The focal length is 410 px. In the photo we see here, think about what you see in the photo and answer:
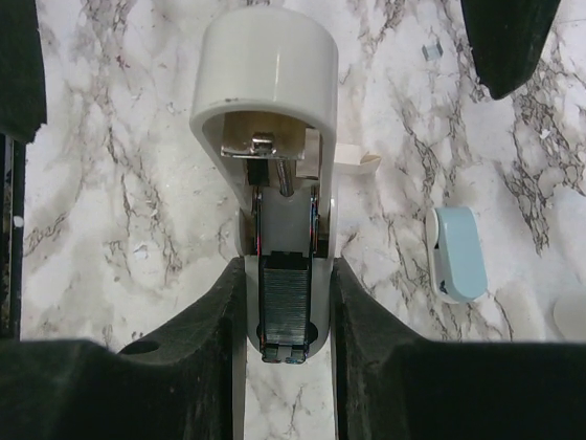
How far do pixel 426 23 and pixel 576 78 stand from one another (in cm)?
12.5

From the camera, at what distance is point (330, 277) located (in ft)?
0.441

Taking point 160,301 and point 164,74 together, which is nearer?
point 160,301

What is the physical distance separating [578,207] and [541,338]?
0.327 feet

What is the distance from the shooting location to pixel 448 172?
0.986 ft

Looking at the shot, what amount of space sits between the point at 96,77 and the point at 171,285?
0.179 metres

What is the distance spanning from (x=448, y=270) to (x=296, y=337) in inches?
5.97

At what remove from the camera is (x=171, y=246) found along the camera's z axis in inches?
11.98

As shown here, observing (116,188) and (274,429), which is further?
(116,188)

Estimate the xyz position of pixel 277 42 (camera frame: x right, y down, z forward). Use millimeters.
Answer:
(-3, -31, 72)

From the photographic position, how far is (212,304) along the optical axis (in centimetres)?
10.1

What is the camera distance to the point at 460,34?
0.319m

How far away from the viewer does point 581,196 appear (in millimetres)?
291

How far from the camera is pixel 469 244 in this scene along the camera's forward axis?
255mm

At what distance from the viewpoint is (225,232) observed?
0.303m

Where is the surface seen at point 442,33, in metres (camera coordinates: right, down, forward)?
(0.120, -0.150, 0.320)

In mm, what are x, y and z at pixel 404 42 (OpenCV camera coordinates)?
(89, -142, 320)

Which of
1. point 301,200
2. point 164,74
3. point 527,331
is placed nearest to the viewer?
point 301,200

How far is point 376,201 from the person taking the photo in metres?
0.300

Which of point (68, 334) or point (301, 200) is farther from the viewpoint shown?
point (68, 334)

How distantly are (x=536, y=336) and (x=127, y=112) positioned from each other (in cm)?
34.5

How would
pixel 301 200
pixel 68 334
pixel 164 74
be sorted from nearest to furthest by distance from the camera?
1. pixel 301 200
2. pixel 68 334
3. pixel 164 74

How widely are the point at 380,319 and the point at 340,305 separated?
0.043ft
